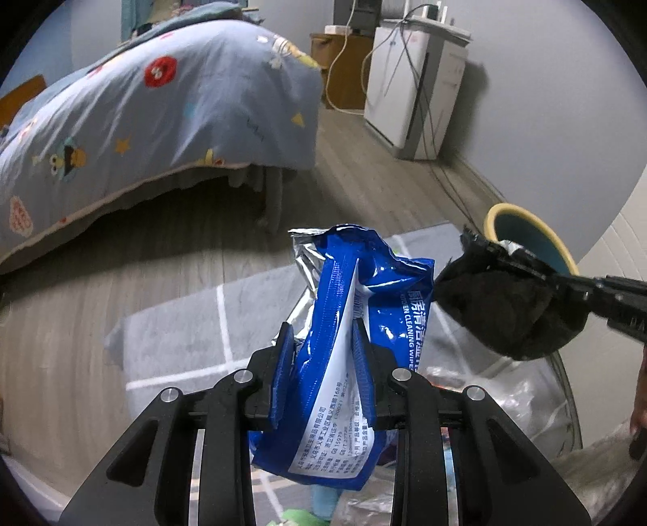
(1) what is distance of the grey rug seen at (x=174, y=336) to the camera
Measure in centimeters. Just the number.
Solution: 24.0
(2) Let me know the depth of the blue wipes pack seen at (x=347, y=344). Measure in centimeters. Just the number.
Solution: 11.0
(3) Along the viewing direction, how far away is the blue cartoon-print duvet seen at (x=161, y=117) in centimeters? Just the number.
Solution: 36.7
